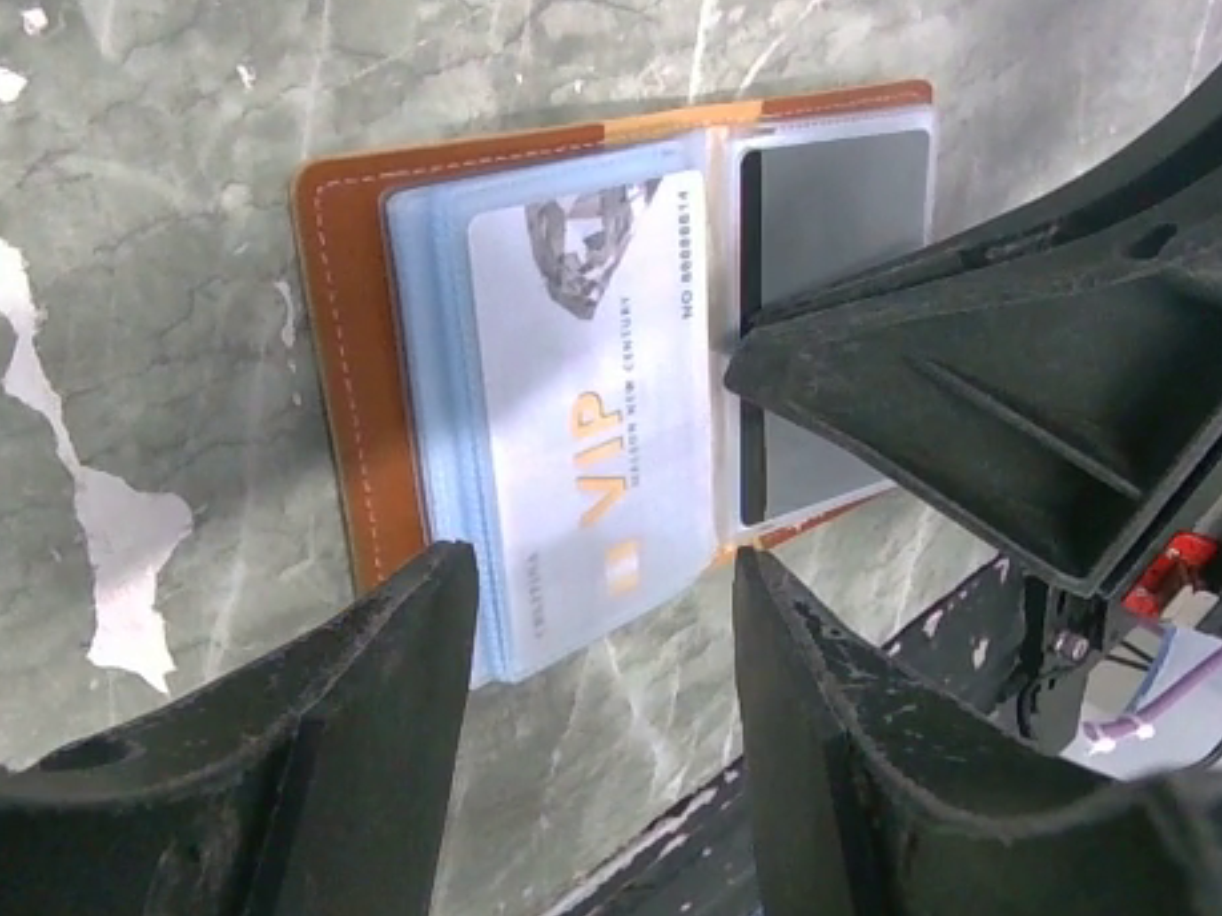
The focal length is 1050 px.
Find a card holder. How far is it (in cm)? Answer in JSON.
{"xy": [384, 217], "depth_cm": 16.2}
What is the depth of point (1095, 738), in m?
0.463
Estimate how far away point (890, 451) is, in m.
0.206
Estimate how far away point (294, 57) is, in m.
0.152
